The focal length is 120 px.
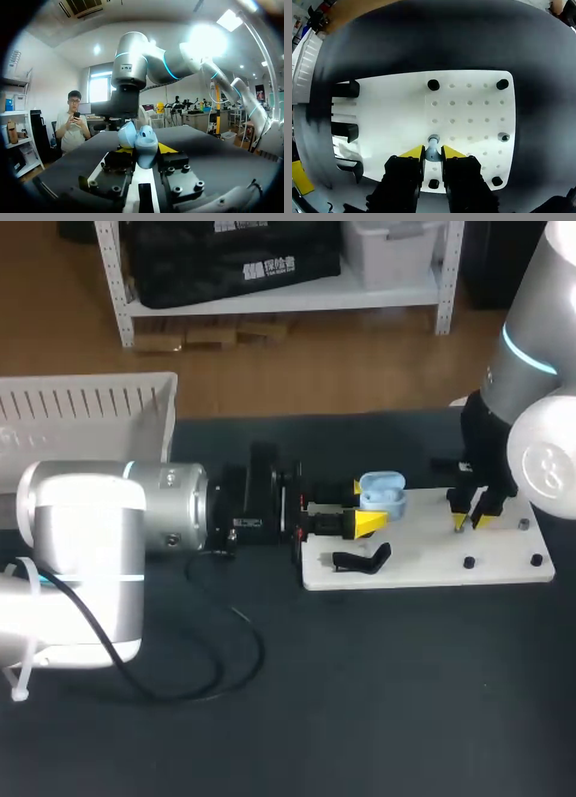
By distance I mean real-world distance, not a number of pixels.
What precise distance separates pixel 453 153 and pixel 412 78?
0.100m

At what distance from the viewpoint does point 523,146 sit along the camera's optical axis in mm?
121

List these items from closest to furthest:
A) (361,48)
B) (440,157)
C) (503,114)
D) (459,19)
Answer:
(440,157) → (503,114) → (459,19) → (361,48)

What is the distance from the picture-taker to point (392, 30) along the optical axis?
163 mm

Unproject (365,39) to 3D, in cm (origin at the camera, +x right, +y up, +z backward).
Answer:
(-13.2, 12.7, -17.2)

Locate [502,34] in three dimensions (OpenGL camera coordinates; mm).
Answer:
(105, 111, -135)

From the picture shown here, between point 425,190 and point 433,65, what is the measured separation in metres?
0.168

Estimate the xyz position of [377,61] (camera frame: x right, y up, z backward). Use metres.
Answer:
(-0.089, 0.070, -0.161)

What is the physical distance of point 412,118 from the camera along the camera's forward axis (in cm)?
13.9

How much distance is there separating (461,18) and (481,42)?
0.181 feet

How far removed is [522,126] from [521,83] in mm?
59

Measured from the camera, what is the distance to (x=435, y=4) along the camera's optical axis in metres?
0.155

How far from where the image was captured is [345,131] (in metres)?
0.131

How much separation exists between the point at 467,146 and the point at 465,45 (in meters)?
0.129

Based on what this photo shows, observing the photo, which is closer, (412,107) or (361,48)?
(412,107)

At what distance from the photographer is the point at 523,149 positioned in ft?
0.395

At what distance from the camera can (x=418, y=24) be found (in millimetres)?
156

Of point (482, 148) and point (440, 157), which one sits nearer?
point (440, 157)

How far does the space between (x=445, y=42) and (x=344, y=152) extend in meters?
0.247

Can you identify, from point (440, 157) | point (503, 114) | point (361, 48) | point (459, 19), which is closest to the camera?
point (440, 157)

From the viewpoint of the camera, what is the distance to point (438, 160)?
0.096m

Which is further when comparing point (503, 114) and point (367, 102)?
point (367, 102)

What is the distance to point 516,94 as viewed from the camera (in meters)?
0.127
